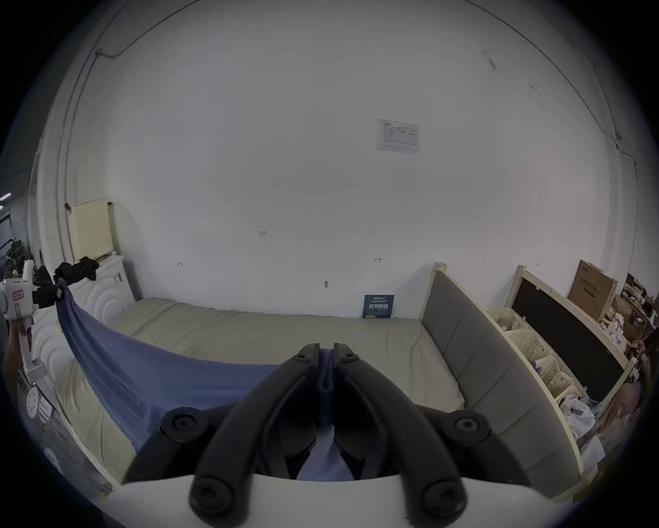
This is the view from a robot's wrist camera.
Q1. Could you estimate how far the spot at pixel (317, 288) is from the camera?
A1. 108.4 cm

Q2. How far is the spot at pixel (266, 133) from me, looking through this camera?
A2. 78.8 cm

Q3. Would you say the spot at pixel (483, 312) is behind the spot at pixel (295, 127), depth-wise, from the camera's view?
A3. nope

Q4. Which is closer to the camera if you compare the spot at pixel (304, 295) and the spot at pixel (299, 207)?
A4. the spot at pixel (299, 207)

